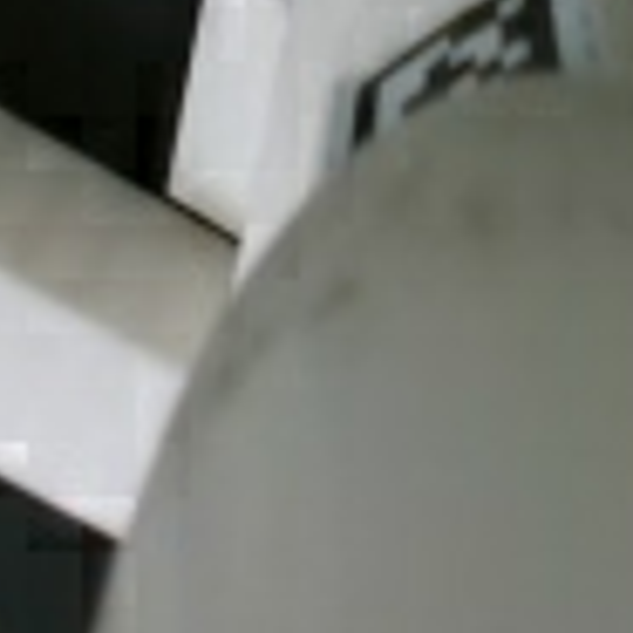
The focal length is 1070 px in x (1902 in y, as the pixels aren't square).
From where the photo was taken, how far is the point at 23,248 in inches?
6.87

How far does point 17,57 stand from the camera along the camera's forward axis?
0.634 feet

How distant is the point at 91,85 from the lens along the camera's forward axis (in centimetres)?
19.3

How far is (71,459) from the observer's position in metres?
0.176

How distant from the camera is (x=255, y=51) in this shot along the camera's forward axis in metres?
0.179

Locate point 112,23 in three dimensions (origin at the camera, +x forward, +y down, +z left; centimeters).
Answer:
(18.9, -2.9, 3.5)

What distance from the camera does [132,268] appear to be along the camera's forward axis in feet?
0.592

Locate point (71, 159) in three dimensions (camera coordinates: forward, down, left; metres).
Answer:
(0.191, -0.016, 0.042)

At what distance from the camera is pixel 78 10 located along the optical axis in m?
0.190

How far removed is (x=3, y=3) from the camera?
19.1 centimetres

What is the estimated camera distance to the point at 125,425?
0.174 metres
